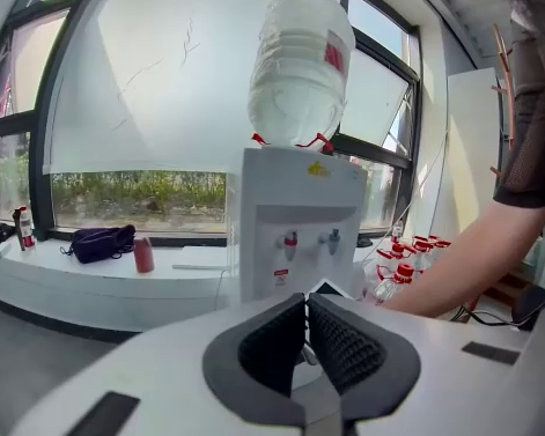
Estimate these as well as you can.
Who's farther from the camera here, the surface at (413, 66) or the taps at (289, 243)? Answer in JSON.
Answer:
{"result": "surface at (413, 66)"}
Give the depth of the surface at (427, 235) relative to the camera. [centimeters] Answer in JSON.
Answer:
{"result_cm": 108.6}
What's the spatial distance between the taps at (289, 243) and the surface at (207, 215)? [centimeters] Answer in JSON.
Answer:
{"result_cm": 73.8}
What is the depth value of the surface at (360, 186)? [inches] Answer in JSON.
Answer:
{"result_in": 14.8}
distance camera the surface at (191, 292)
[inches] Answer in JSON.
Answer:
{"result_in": 25.6}
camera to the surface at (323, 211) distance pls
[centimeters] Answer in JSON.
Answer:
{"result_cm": 36.3}
